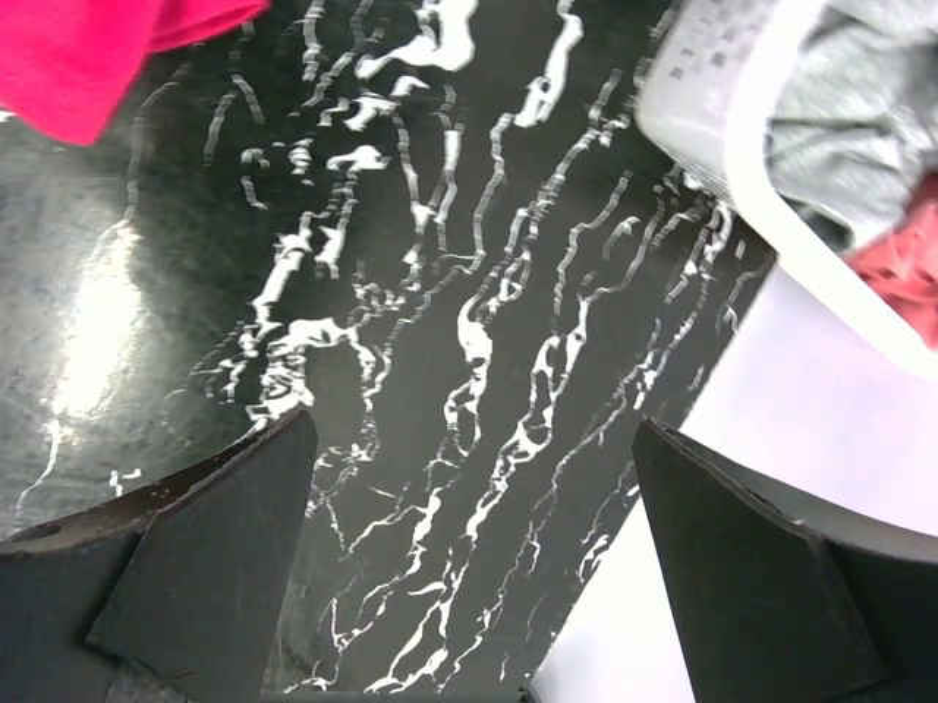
For the part of the grey garment @ (852, 145) to be deleted by the crop, which half of the frame should be trimmed off, right or left?
Right.
If you push the hemmed red cloth @ (897, 264) toward the centre of the photo, on which side of it are you, right or left?
Right.
If x were measured leftward from the right edge, which of the grey garment @ (852, 145) and the image centre would have the higher x, the centre or the object?
The centre.
